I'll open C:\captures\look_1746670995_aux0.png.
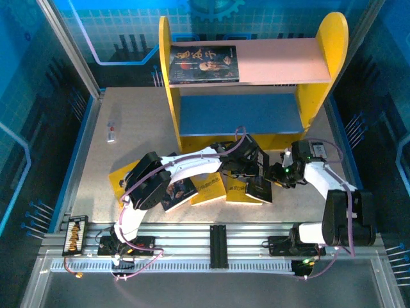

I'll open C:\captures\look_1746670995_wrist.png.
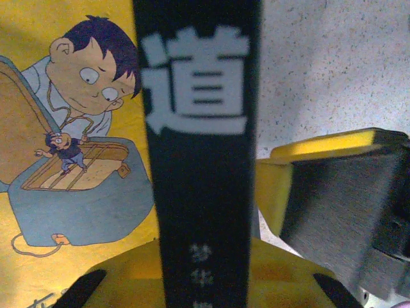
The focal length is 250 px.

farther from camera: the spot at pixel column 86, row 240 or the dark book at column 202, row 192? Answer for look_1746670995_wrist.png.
the spot at pixel column 86, row 240

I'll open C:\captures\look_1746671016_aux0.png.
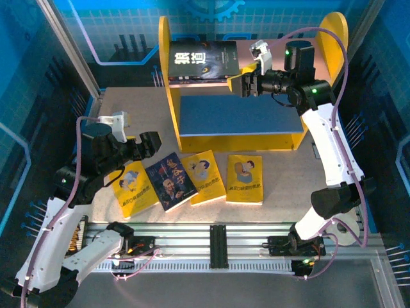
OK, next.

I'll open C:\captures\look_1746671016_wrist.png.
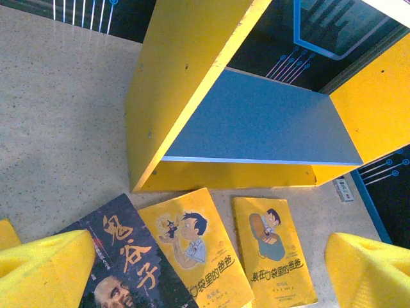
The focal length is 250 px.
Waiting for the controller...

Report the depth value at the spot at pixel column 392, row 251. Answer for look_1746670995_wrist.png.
9.2cm

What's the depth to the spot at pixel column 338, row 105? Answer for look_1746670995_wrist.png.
23.9cm

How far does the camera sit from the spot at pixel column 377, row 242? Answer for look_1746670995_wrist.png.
9.6cm

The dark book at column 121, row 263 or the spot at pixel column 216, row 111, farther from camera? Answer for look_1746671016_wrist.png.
the spot at pixel column 216, row 111

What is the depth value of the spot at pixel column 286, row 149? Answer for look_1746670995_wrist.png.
16.8cm

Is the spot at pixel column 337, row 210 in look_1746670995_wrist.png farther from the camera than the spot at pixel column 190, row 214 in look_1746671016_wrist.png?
no

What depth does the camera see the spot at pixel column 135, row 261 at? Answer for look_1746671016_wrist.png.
36.6cm

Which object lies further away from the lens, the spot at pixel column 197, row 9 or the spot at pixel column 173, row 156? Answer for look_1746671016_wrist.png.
the spot at pixel column 173, row 156

